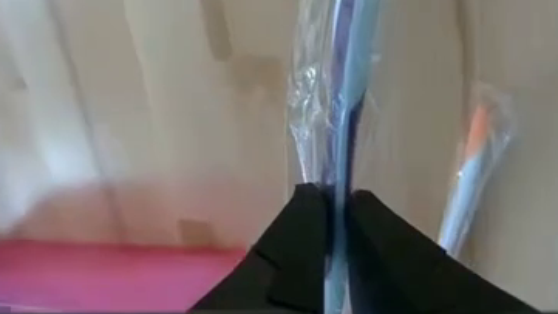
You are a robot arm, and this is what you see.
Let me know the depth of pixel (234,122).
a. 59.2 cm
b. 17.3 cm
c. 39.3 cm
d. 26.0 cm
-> d
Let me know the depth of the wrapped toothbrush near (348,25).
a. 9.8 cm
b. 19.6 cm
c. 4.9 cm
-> a
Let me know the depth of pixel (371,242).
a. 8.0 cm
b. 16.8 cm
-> a
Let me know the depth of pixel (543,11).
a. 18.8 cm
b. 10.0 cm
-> a
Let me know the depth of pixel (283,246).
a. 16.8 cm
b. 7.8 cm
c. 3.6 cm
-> b
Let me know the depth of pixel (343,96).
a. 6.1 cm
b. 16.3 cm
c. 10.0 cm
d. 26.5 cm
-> c
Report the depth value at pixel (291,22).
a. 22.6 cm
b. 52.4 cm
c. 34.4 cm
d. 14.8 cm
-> a
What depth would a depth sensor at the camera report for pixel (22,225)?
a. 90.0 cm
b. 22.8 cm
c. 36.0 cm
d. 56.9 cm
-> c
